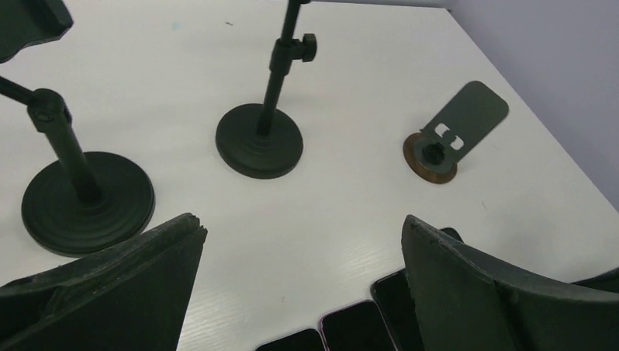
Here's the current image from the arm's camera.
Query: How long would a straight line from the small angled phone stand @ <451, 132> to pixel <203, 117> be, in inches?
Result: 13.1 inches
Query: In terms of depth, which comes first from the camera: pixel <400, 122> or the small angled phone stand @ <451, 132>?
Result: the small angled phone stand @ <451, 132>
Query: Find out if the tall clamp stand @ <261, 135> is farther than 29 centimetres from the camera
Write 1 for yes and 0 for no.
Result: 1
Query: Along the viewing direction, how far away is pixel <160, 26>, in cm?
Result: 50.1 centimetres
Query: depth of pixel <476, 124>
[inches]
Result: 17.4 inches
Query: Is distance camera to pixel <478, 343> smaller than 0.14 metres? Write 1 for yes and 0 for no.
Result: 1
